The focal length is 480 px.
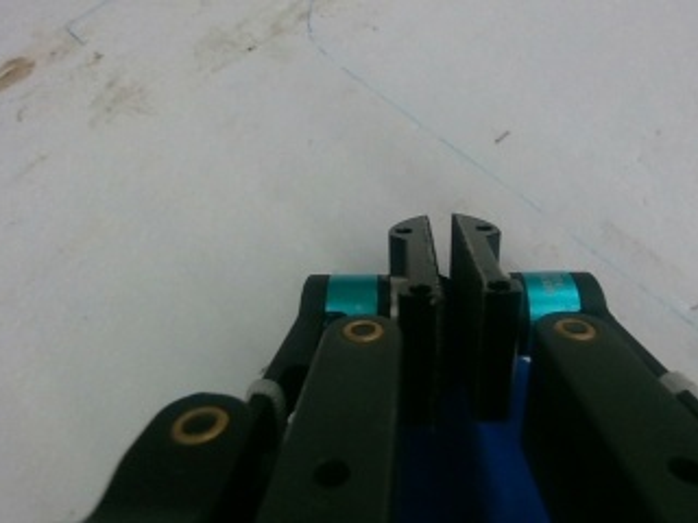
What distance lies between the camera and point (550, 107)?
0.133 meters

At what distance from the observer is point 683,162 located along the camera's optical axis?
0.392 ft

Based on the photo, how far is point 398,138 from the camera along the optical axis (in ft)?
0.444

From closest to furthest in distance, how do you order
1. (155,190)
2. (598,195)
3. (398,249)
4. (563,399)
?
1. (563,399)
2. (398,249)
3. (598,195)
4. (155,190)

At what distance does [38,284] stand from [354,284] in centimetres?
9.3

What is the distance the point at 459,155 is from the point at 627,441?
9.5 cm

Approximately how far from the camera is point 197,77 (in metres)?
0.156

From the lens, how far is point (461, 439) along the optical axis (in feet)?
0.276

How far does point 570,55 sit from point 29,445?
0.178 m

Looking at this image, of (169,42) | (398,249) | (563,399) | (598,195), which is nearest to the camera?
(563,399)

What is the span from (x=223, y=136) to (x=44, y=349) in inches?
2.88

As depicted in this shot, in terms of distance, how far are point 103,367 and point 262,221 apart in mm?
52

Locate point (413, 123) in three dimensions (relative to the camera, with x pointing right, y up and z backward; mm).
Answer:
(19, 40, -137)

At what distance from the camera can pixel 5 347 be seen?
12.6 cm

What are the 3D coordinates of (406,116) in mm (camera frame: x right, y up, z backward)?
(17, 43, -138)

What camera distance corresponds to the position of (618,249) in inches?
4.42

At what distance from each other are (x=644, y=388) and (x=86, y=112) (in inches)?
6.61

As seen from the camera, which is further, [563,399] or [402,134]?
[402,134]

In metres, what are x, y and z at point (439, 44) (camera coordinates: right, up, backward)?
(0.029, 0.069, -0.149)

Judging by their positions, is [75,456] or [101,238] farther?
[101,238]

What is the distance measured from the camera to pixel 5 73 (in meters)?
0.169

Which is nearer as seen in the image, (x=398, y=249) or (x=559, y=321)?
(x=559, y=321)

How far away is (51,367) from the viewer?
122 mm
